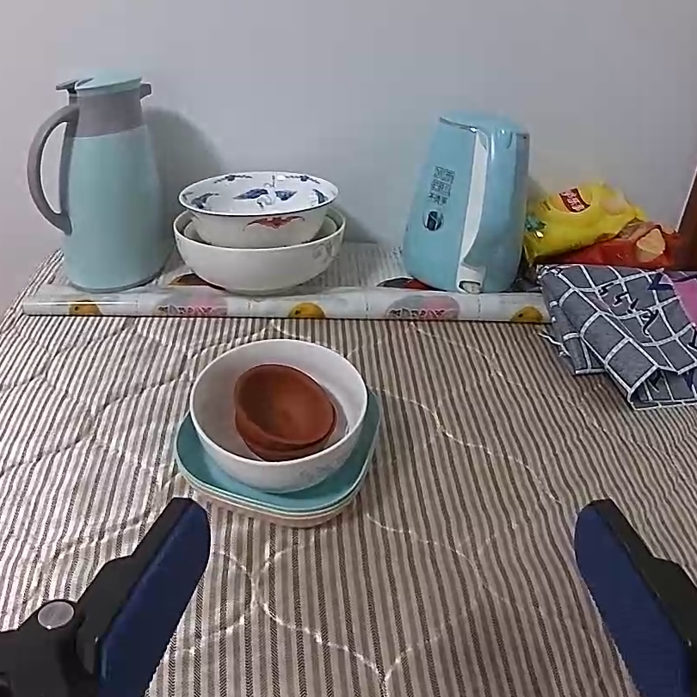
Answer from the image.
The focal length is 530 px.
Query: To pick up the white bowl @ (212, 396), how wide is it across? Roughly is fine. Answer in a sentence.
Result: The white bowl @ (212, 396) has a width of 120 millimetres.
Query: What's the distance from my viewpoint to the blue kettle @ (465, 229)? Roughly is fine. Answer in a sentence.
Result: Looking through the camera, the blue kettle @ (465, 229) is about 564 millimetres away.
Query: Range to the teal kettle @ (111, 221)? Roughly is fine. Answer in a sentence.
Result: Looking through the camera, the teal kettle @ (111, 221) is about 506 millimetres away.
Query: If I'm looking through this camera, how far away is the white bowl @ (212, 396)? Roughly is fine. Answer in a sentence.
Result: Along the camera's viewing axis, the white bowl @ (212, 396) is 358 millimetres out.
